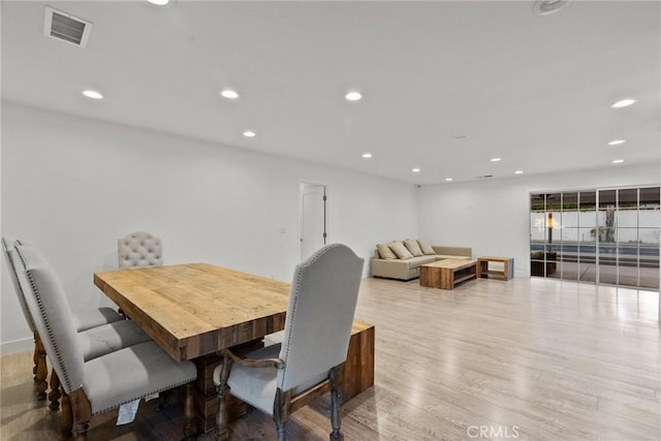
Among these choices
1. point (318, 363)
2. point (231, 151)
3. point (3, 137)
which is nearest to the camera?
point (318, 363)

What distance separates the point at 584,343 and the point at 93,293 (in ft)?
17.4

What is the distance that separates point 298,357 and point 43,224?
132 inches

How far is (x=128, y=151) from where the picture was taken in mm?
3578

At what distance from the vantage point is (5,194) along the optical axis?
286 centimetres

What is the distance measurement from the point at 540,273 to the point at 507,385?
19.6 ft

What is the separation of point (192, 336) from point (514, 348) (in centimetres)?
305

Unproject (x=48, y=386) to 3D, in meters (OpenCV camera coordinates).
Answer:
(-2.08, 1.22, 2.20)

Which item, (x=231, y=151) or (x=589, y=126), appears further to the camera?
(x=231, y=151)

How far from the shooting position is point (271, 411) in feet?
4.28

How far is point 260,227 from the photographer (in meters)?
4.92

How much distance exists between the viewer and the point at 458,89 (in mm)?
2541

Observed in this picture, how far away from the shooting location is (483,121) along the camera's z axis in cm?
333

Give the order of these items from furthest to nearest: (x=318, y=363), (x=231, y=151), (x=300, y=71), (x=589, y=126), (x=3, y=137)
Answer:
(x=231, y=151) → (x=589, y=126) → (x=3, y=137) → (x=300, y=71) → (x=318, y=363)

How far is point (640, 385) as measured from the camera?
2287 mm

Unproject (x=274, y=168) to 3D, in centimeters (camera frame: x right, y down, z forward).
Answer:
(-96, -88, 512)

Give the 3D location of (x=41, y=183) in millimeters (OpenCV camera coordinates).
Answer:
(-2926, -377, 3031)

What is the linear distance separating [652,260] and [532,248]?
201 cm

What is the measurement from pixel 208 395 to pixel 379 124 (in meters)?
3.04

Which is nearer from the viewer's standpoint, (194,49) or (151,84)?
(194,49)

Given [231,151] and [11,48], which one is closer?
[11,48]

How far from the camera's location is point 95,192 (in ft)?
11.0

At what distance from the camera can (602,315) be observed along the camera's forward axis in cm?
405
